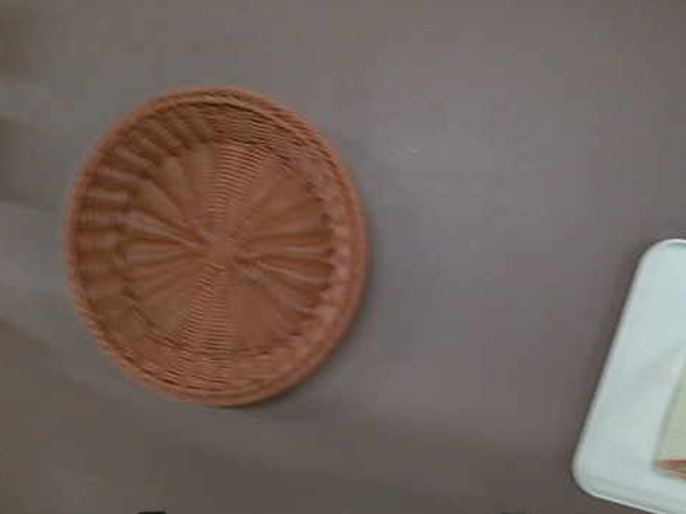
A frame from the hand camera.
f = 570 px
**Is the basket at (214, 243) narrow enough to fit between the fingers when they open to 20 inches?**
Yep.

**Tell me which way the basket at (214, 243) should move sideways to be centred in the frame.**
Right.

